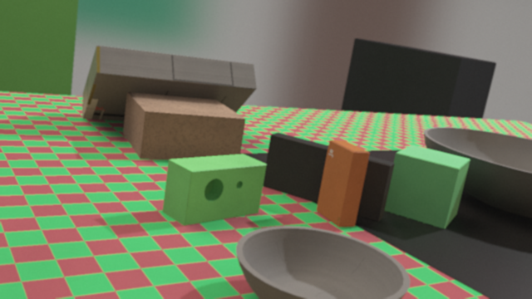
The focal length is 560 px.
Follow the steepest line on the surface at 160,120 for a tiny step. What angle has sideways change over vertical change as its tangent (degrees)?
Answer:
0°
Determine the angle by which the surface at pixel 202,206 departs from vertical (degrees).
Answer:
0°
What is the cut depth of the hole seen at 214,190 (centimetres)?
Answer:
1.0 cm
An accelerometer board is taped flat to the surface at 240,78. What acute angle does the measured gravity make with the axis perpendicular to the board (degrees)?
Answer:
52°
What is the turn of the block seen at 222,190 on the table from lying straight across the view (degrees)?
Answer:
43°
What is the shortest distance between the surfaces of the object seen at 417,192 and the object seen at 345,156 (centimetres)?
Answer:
4.6 cm
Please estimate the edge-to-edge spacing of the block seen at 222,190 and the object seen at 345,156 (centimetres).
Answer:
4.6 cm
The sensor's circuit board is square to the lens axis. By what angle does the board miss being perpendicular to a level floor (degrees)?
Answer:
13°
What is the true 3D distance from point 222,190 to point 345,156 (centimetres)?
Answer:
8.5 cm
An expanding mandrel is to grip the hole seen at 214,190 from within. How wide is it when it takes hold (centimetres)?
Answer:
1.5 cm
